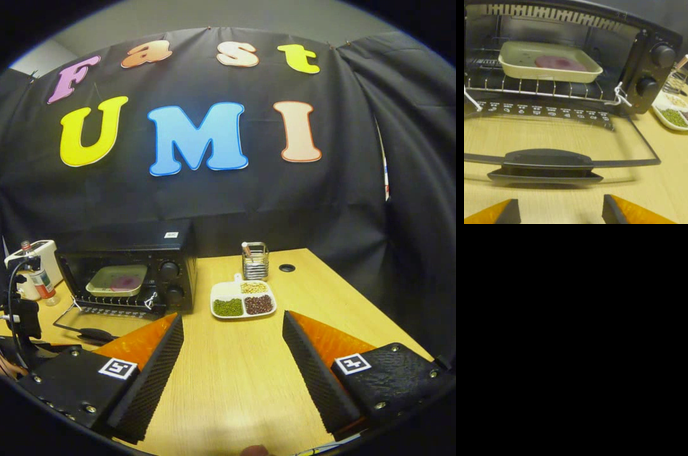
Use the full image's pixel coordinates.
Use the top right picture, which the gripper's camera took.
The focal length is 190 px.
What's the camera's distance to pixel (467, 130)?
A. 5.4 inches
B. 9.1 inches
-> B
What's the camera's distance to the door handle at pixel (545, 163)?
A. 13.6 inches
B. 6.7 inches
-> B
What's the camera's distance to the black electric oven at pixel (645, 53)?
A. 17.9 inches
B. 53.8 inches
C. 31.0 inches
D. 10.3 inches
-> D
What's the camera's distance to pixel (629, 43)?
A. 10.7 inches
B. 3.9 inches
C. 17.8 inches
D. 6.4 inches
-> A
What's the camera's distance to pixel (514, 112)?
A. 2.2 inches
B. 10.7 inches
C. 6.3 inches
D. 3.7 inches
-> B
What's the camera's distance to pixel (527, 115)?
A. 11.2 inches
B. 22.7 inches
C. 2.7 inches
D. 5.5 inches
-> A
